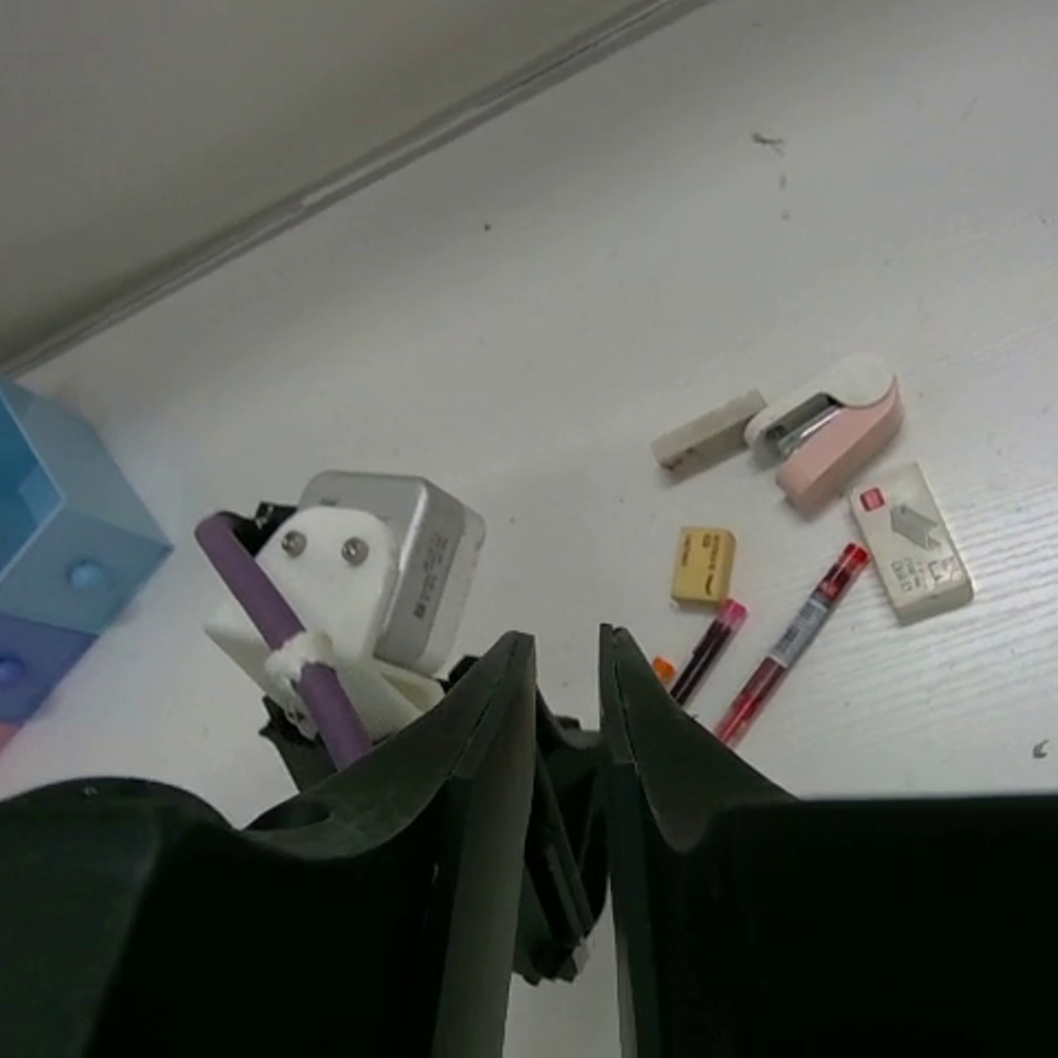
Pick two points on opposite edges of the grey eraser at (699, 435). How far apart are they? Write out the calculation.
Actual span: about 5.3 cm
Opposite edges: (655, 458), (763, 404)
Span in pixels = sqrt((763 - 655)^2 + (458 - 404)^2) = 121 px
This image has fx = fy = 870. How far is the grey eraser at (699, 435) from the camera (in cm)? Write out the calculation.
Depth = focal length * actual span / span in pixels = 870 * 5.3 / 121 = 38.1 cm
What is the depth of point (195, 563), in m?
0.523
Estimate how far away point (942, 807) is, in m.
0.033
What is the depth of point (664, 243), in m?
0.458
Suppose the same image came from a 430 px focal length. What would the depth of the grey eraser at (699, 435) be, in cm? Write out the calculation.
Depth = focal length * actual span / span in pixels = 430 * 5.3 / 121 = 18.8 cm
